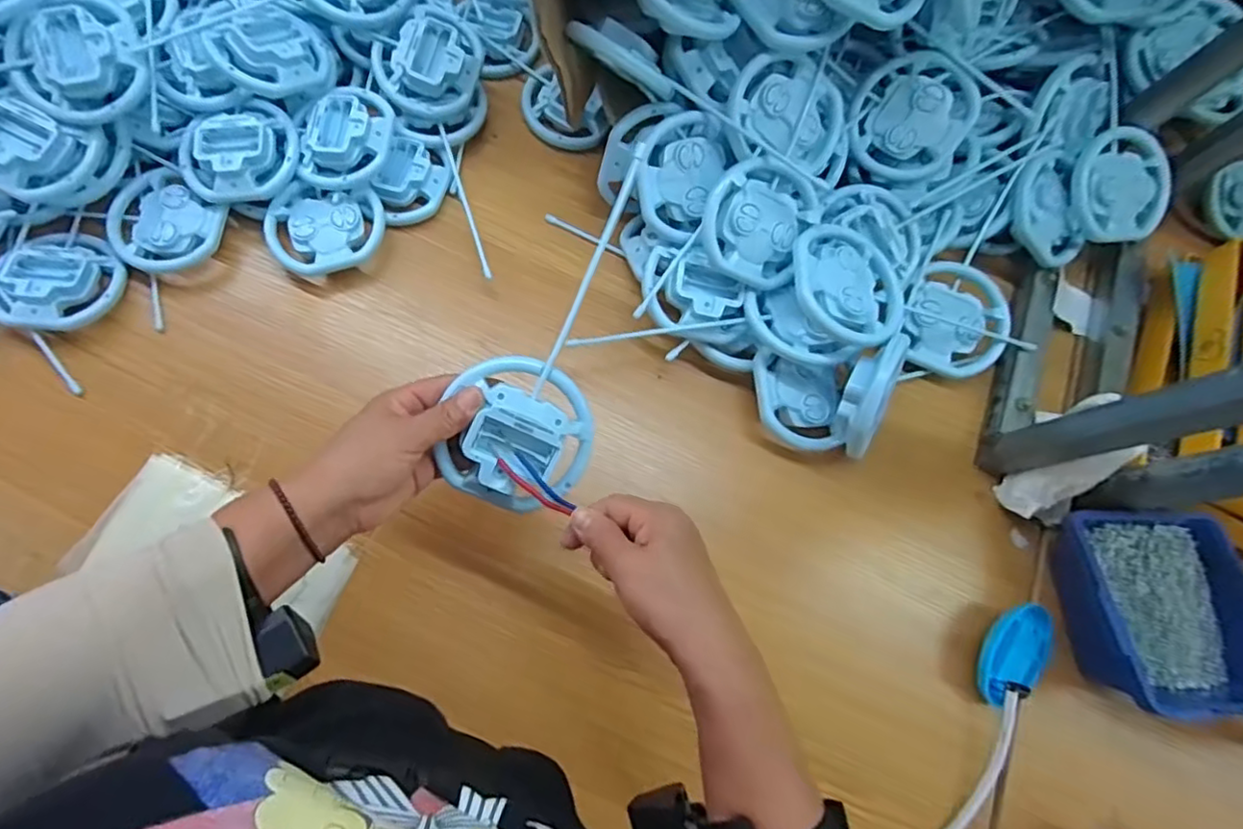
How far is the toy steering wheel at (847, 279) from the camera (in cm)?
49.5
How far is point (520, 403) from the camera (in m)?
0.381
